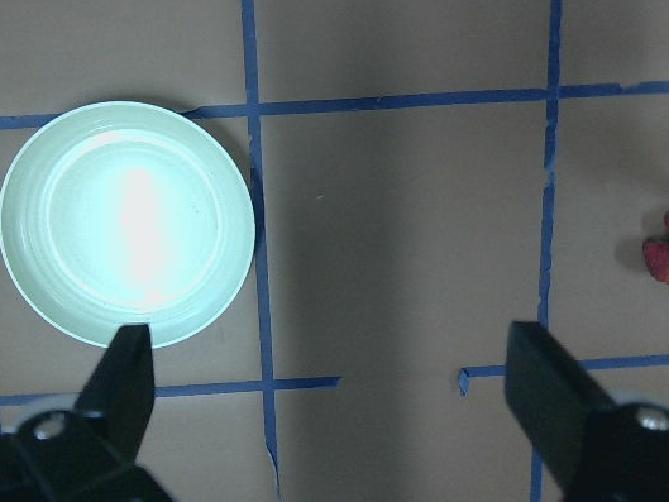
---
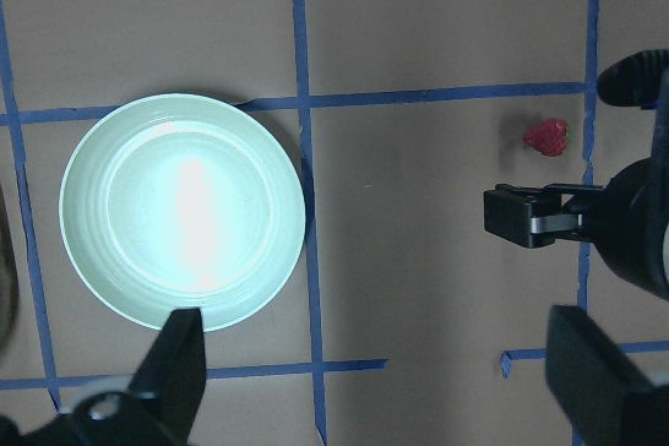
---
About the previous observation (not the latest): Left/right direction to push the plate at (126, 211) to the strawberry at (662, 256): right.
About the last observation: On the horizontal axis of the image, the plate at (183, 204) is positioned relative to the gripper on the left.
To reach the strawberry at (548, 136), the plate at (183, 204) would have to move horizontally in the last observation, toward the right.
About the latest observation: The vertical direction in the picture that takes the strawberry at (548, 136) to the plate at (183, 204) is down.
